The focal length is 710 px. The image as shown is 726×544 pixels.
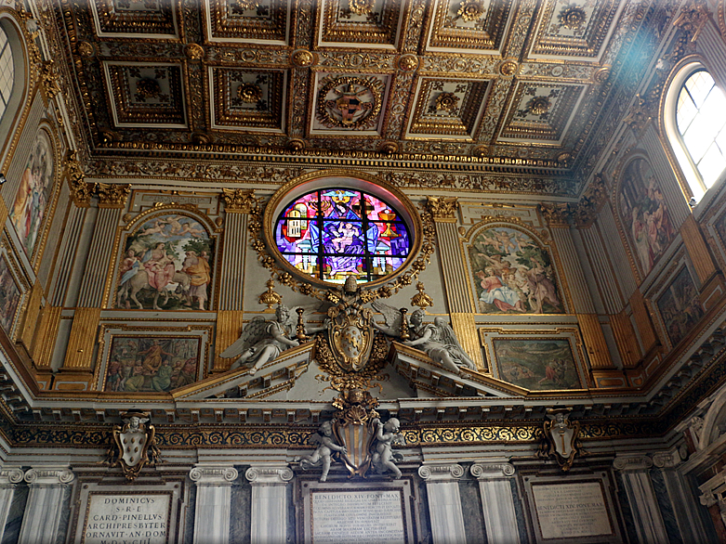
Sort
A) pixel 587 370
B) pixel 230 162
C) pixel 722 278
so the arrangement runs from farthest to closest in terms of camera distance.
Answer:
pixel 230 162 > pixel 587 370 > pixel 722 278

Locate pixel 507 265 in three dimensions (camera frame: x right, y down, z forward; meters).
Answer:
(2.58, -0.12, 12.76)

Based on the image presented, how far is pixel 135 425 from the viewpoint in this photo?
384 inches

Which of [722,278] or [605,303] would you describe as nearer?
[722,278]

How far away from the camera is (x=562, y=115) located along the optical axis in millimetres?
13416

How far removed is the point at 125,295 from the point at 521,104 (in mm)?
7816

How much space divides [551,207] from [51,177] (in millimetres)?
8816

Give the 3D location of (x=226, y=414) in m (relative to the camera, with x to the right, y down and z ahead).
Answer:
(-1.91, 2.00, 10.01)

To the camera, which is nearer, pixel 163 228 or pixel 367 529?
pixel 367 529

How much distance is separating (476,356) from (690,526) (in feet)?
12.5

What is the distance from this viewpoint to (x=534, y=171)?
46.2 ft

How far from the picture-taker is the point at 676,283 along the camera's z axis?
1065 centimetres

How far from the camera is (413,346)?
1090 centimetres

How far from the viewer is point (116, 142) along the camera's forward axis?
1324 cm

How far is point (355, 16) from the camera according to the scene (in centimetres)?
1197

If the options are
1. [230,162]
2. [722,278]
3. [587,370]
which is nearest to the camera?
[722,278]

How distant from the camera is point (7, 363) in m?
8.92

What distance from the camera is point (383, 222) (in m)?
13.4

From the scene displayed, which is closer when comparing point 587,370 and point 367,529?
point 367,529

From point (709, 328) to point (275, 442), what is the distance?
605cm

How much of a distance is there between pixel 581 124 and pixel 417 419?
6.65 meters

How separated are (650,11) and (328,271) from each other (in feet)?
22.0

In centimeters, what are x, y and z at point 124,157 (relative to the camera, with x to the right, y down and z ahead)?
(-442, -212, 1326)
